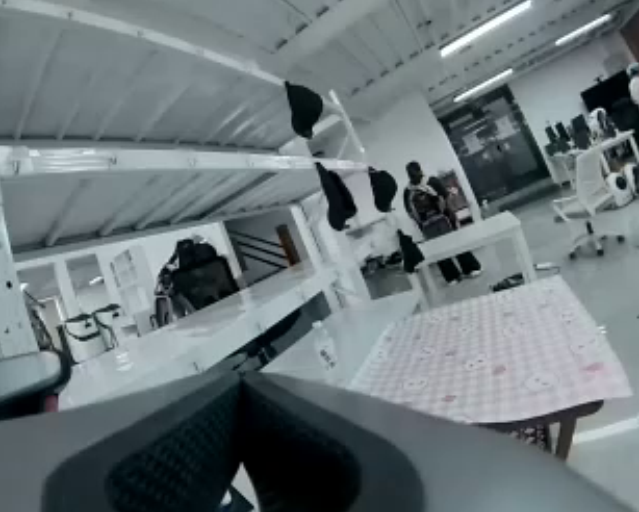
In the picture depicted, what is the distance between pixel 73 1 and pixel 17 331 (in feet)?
5.727

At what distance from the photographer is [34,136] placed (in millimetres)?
781

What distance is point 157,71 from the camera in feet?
2.766

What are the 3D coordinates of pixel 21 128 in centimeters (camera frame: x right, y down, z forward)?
(-97.3, -42.0, 69.5)

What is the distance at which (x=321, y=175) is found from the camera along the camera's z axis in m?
1.249

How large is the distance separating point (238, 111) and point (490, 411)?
1492 millimetres

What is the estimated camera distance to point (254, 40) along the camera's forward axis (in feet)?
7.566

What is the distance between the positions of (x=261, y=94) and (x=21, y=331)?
4.419ft

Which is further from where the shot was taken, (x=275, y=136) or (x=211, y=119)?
(x=275, y=136)

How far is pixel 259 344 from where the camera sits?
1.933 m

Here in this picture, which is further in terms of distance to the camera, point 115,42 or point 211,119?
point 211,119

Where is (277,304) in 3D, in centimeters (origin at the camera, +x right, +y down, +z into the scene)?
(-10.3, 12.6, 79.7)

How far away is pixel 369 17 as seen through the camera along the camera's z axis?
260.9 cm

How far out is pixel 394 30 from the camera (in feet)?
9.791

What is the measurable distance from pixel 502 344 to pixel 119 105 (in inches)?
58.20

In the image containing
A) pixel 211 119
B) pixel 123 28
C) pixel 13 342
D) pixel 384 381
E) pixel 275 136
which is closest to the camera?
pixel 13 342

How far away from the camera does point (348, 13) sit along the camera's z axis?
2.228 m

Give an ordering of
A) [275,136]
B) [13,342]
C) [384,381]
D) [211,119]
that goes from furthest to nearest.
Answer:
1. [275,136]
2. [211,119]
3. [384,381]
4. [13,342]

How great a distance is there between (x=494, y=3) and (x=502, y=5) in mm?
220

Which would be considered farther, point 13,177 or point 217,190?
point 217,190

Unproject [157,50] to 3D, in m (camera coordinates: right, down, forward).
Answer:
(-0.469, -0.626, 0.747)

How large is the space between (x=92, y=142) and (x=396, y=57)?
3875 millimetres

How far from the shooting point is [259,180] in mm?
1223
